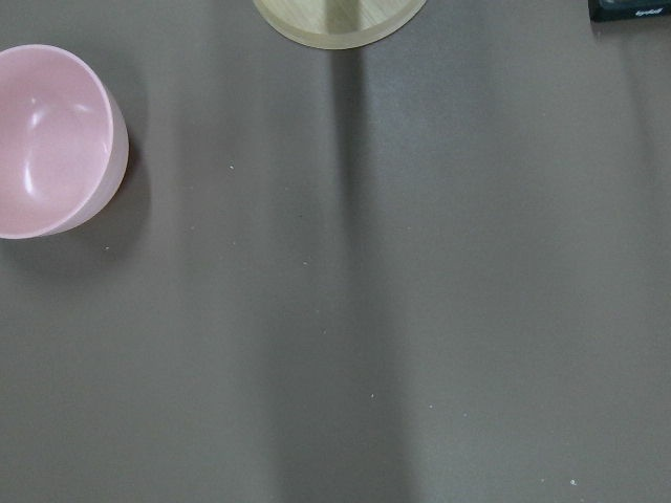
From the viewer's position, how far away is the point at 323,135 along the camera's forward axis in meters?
0.354

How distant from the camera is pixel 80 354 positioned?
1.198 ft

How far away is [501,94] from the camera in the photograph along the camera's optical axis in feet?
1.107

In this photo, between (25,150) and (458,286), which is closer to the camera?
(458,286)

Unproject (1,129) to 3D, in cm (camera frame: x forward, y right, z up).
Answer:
(36.6, -25.4, 9.2)

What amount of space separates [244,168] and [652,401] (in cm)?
31.5

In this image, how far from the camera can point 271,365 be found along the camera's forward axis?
1.126 ft

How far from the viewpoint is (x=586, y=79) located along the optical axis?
330 millimetres

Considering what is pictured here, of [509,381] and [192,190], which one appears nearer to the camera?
[509,381]

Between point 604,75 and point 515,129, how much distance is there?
6.9 cm

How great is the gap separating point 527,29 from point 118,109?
29.4 cm

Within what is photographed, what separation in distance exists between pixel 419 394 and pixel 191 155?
0.790 feet

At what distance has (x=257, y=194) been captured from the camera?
1.171ft

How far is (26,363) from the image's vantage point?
37.1 centimetres

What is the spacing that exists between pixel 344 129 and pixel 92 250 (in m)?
0.213

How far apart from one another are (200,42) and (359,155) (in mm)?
156

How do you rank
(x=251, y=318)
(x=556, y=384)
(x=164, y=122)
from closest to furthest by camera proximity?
(x=556, y=384)
(x=251, y=318)
(x=164, y=122)

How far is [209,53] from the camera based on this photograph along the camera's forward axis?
14.72 inches

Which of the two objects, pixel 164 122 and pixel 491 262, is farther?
pixel 164 122

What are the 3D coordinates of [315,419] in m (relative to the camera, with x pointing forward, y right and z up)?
(0.335, -0.015, -0.117)

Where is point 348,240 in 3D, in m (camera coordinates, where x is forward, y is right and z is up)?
(0.344, 0.008, 0.007)

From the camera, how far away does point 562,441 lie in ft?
1.019

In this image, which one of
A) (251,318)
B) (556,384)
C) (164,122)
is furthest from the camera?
(164,122)
